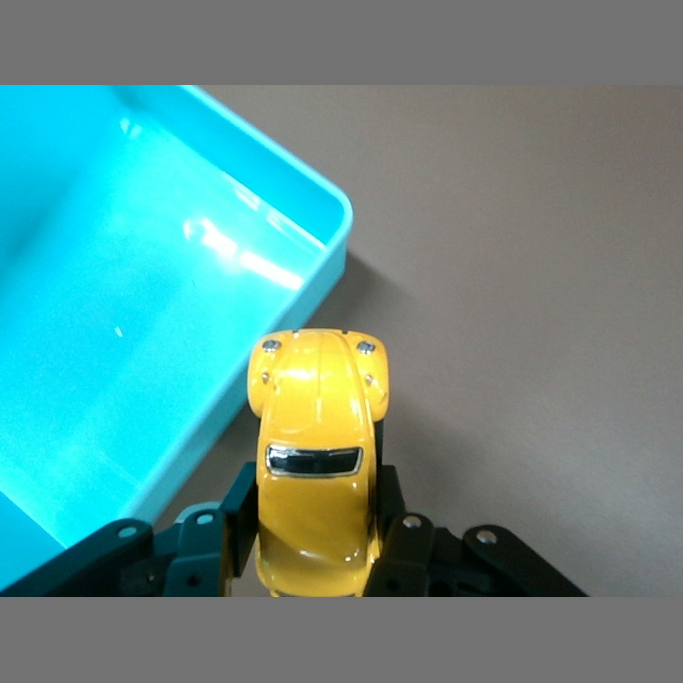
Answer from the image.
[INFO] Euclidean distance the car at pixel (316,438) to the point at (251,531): 46mm
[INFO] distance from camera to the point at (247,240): 312mm
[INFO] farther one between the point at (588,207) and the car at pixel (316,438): the point at (588,207)
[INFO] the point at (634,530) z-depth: 282mm
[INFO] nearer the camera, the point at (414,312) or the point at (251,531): the point at (251,531)
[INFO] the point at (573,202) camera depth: 296mm
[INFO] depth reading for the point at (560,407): 289mm
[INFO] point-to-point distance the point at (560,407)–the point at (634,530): 96mm
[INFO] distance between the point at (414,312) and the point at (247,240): 137mm
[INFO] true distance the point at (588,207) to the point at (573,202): 11mm
